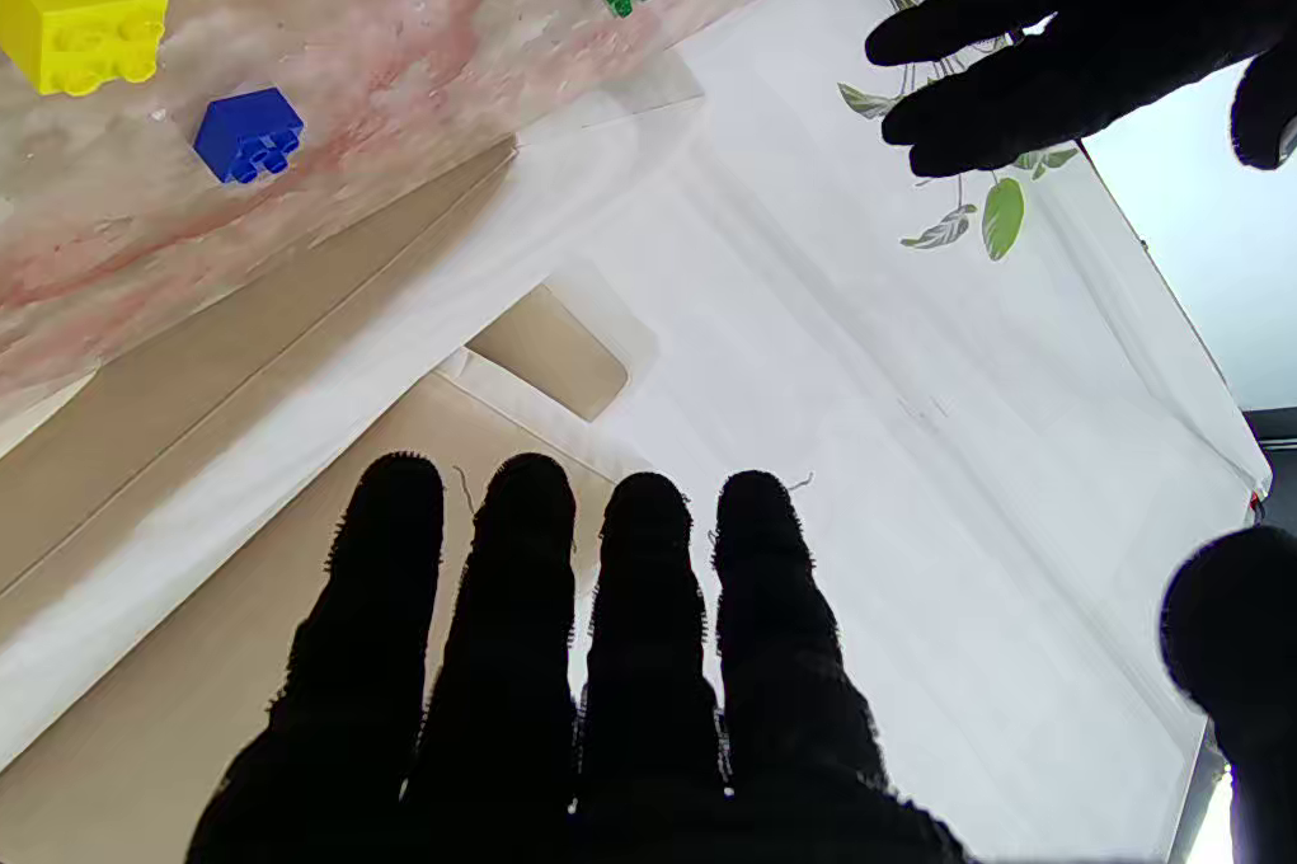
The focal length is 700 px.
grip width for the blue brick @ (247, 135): 5 centimeters.
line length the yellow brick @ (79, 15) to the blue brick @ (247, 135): 12 centimeters.
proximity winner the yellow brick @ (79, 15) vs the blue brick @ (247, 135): The yellow brick.
